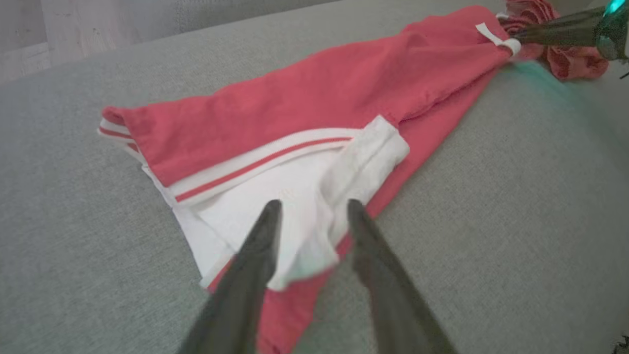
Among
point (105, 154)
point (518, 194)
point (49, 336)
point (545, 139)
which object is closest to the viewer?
point (49, 336)

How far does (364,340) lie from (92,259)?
162 millimetres

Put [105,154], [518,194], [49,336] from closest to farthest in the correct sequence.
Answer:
1. [49,336]
2. [105,154]
3. [518,194]

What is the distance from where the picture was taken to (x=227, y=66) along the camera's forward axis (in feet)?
0.781

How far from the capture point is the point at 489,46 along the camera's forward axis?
0.883ft

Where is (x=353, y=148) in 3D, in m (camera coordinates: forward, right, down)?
(0.173, 0.027, -0.019)

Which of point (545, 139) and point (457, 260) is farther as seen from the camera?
point (545, 139)

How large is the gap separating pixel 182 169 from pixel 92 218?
0.208 feet

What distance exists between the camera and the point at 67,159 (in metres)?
0.166

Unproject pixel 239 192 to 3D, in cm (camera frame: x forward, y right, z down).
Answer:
(15.8, -4.7, 1.0)

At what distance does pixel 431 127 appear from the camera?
8.43 inches

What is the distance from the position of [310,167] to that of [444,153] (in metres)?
0.124

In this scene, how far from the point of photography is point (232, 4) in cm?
40.5

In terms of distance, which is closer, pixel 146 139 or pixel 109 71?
pixel 146 139

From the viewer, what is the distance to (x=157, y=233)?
14.8cm

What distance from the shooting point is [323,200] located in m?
0.149

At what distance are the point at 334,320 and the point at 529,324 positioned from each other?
13.9 centimetres

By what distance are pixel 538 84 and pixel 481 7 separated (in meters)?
0.121

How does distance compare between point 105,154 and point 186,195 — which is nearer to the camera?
point 186,195

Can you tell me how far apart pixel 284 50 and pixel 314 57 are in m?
0.077

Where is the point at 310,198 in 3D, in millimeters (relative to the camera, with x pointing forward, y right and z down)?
(154, -3, 13)

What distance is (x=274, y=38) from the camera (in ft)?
0.912

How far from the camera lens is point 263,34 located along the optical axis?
0.926 feet
